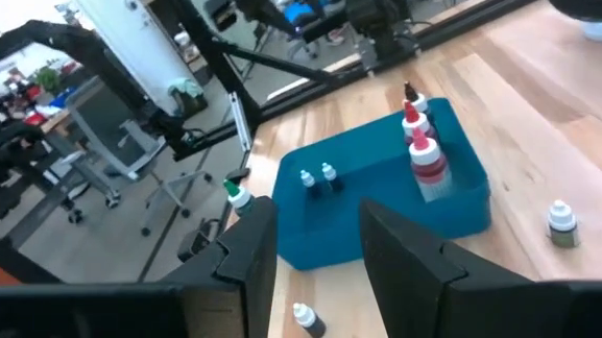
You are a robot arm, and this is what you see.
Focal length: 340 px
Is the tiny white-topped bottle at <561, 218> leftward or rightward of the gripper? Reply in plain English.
Right, that's it.
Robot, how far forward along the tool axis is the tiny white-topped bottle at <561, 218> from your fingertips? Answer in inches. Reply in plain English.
5.8 inches forward.
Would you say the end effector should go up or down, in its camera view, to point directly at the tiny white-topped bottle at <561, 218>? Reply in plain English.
It has to go down to point at the tiny white-topped bottle at <561, 218>.
